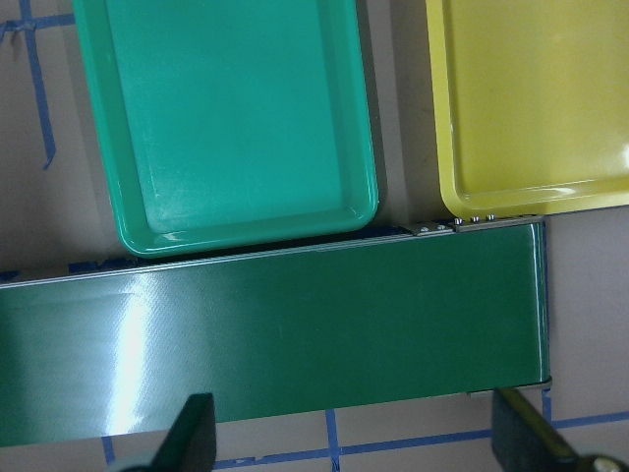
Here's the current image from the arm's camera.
Prompt: Tell me the distance between the camera and point column 168, row 167. [inches] Number only.
Response: 17.7

Prompt: Tell me the distance between the camera and point column 423, row 427. [inches] Number only.
Response: 19.8

Prompt: Tell me the distance between the camera and point column 614, row 261. [inches] Number only.
Response: 18.8

Prompt: Tell me the distance between the camera and point column 234, row 181. [inches] Number only.
Response: 17.9

Prompt: Tell me the distance between the camera and point column 152, row 170. [inches] Number only.
Response: 17.7

